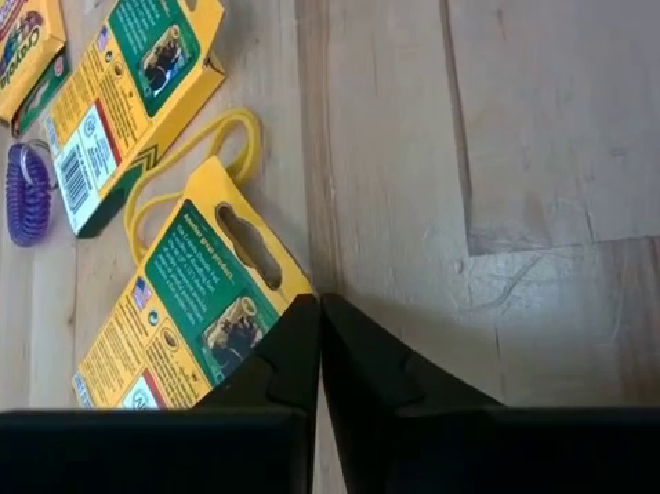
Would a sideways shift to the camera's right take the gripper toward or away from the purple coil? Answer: Away from
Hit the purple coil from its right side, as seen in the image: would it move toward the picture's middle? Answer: No
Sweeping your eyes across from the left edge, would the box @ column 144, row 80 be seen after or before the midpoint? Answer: Before
